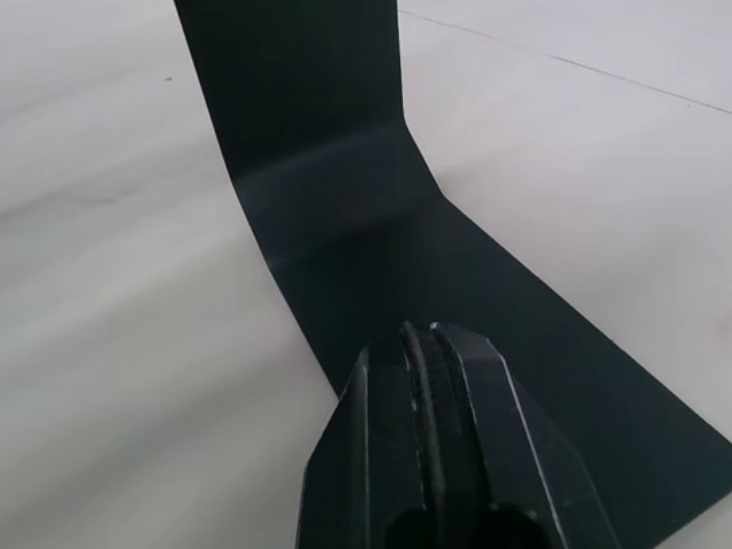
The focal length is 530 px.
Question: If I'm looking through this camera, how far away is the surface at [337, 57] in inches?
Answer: 4.9 inches

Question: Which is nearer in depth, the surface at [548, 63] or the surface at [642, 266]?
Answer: The surface at [642, 266]

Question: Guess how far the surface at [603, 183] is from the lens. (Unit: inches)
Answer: 6.0 inches

